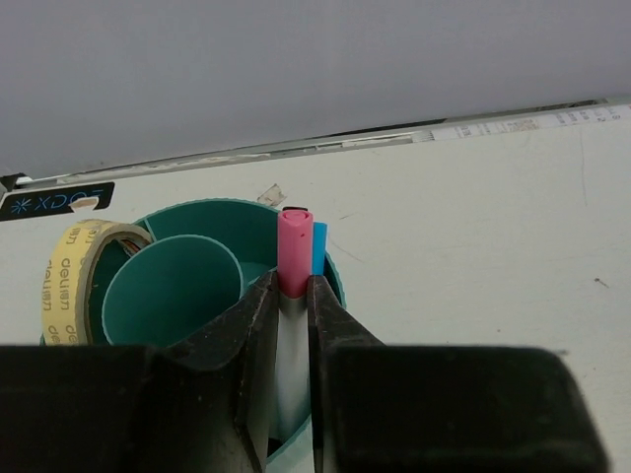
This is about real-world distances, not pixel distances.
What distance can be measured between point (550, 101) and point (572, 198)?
0.510 ft

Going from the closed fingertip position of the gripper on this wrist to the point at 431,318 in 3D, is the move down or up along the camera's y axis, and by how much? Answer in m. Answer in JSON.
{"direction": "down", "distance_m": 0.039}

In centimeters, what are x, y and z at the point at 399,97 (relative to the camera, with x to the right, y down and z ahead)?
(9.5, -14.8, 39.9)

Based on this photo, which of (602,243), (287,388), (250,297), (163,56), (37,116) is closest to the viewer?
(250,297)

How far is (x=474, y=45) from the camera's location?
36.2 centimetres

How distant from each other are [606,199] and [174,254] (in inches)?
13.70

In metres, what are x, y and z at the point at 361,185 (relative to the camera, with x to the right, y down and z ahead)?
(0.048, -0.049, 0.353)

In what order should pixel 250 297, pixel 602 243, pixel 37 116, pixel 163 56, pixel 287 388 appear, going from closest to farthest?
pixel 250 297
pixel 287 388
pixel 602 243
pixel 163 56
pixel 37 116

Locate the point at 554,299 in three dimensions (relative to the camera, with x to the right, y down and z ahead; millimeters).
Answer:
(177, 42, 276)

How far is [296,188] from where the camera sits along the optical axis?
357 mm

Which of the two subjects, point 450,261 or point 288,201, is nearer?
point 450,261

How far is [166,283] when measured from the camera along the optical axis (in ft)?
0.638

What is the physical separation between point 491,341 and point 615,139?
0.255m

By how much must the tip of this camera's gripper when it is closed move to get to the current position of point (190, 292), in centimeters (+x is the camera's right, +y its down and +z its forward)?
(-5.7, 1.1, 5.5)

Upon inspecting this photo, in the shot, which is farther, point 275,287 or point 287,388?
point 287,388

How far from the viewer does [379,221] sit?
32.9 cm

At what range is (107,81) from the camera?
0.344m

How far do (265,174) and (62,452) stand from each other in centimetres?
35.0

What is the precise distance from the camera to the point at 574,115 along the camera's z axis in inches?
15.77

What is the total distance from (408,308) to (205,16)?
28.1 cm

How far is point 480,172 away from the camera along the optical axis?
0.352 m

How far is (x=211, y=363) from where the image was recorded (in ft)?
0.223

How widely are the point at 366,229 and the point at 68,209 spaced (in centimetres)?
27.9

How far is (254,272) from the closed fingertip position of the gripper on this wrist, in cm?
11.3

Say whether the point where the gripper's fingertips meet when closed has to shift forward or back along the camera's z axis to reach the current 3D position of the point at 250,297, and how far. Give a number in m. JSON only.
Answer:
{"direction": "back", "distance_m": 0.032}

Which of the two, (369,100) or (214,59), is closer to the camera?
(214,59)

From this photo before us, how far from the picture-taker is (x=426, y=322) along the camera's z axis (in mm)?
273
